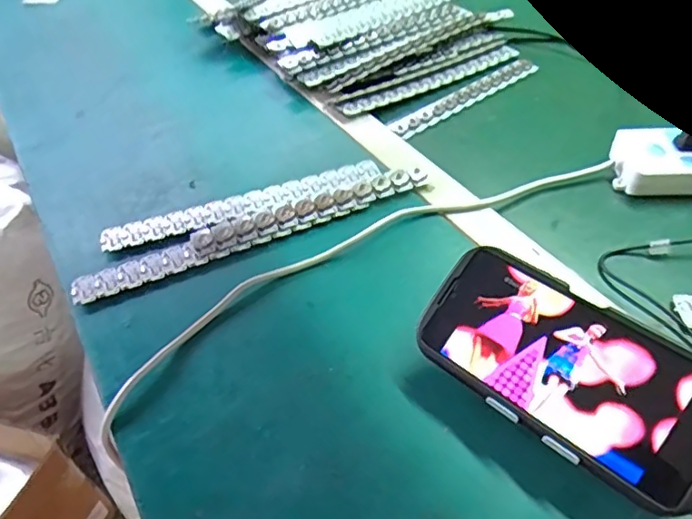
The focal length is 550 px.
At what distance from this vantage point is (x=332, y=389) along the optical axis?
37.1cm

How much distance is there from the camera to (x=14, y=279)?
2.813 feet

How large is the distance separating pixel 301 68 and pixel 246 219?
0.23 meters

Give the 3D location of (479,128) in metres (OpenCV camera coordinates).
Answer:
(0.144, -0.141, 0.595)

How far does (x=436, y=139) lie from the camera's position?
22.86 inches

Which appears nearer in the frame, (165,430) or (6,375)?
(165,430)

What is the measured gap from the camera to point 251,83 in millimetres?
698

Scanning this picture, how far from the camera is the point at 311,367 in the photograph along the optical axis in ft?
1.26

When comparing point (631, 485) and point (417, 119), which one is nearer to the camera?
point (631, 485)

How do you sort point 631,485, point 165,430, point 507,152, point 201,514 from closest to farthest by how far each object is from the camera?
point 631,485, point 201,514, point 165,430, point 507,152

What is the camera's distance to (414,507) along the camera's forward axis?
31.6 centimetres

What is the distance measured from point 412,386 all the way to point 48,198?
41.4cm

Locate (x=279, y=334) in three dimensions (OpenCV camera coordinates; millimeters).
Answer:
(-49, 55, 406)

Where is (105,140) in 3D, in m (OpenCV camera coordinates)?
(-0.255, -0.127, 0.588)

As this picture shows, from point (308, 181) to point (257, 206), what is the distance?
0.06 metres

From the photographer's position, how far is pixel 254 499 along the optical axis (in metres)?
0.32

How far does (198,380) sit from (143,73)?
504mm

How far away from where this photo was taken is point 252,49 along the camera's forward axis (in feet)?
2.38

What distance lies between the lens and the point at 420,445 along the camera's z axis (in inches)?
13.46

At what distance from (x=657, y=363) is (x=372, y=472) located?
0.17m

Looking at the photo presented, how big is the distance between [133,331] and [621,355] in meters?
0.33

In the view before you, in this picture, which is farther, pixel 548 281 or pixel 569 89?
pixel 569 89

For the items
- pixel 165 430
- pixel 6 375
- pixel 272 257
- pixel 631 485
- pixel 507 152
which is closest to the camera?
pixel 631 485
